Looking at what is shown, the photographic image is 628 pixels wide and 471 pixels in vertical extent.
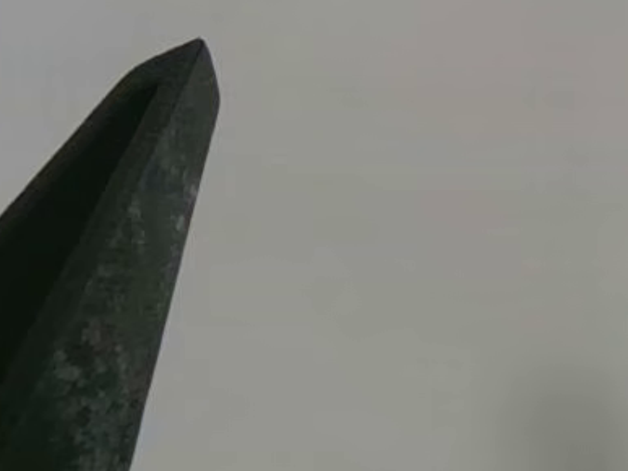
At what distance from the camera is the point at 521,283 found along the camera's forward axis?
0.233 meters

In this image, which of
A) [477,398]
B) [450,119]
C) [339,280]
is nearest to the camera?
[477,398]

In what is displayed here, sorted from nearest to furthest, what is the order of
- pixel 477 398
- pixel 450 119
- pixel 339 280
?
pixel 477 398
pixel 339 280
pixel 450 119

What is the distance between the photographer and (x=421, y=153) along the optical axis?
26.6cm

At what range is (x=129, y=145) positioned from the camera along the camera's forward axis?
10.7 cm

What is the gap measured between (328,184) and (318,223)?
13 millimetres

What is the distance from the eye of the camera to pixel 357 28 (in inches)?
12.09

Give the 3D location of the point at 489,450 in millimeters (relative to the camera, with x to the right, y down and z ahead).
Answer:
(35, 42, 207)

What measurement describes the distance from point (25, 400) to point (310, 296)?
0.162m

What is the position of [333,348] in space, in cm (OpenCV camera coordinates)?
(0.5, 2.4, 23.0)

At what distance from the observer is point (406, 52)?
295 mm

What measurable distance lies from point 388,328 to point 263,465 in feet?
0.127

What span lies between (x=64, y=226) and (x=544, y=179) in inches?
6.91

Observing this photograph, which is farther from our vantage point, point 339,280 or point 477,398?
point 339,280

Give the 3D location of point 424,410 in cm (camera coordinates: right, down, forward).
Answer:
(2.3, 3.5, 21.6)

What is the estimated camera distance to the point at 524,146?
26.2 centimetres

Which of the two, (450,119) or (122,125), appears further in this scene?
(450,119)

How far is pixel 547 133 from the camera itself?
264mm

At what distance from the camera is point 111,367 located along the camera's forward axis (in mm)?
95

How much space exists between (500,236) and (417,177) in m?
0.029

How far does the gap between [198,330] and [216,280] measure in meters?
0.014

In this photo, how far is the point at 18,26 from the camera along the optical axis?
1.086 feet

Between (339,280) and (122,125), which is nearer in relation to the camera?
(122,125)
